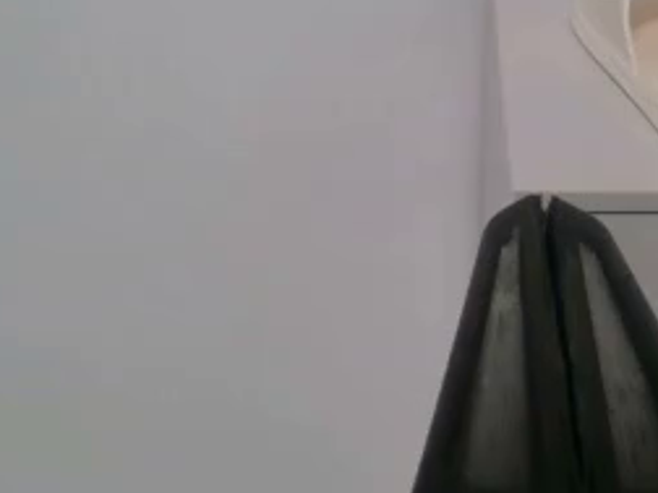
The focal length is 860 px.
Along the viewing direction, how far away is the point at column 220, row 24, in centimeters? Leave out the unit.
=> 53
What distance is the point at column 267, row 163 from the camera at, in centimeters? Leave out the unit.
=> 58
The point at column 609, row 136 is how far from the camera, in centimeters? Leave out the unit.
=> 31
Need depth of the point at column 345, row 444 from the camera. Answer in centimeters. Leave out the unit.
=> 73
